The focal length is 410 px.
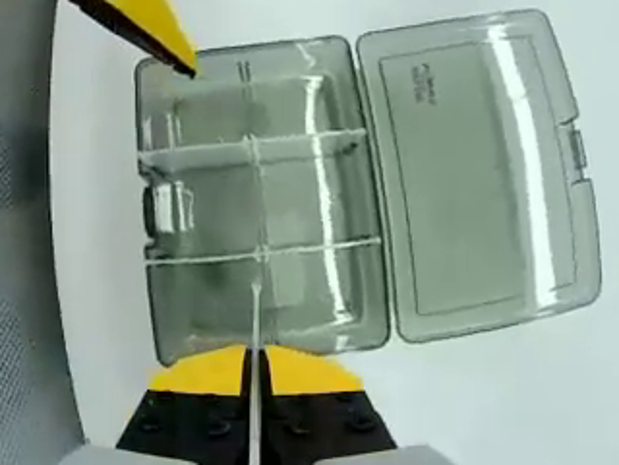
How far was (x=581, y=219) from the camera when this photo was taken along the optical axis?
185 millimetres

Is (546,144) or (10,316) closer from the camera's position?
(546,144)

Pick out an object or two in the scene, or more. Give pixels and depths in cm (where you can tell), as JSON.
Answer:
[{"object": "thin clear divider", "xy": [254, 318]}, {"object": "open box", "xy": [229, 276], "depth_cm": 23.4}]

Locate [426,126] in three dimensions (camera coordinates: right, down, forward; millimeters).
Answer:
(63, -53, 206)

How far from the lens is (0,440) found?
187 millimetres

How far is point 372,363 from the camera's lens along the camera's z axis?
24.3cm

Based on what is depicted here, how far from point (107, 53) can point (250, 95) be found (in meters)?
0.106

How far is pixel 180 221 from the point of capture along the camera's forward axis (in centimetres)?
23.1

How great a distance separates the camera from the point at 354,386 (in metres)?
0.091

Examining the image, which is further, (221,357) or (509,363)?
(509,363)

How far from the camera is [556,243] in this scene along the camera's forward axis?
0.191m

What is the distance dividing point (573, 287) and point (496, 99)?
109 mm

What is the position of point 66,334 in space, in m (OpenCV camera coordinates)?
(-0.152, 0.072, 0.226)

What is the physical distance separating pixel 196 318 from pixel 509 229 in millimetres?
181

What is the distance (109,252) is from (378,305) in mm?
160

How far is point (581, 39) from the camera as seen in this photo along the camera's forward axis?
0.870ft

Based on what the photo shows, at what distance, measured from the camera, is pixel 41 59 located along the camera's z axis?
0.777ft

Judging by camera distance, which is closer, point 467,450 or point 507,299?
point 507,299
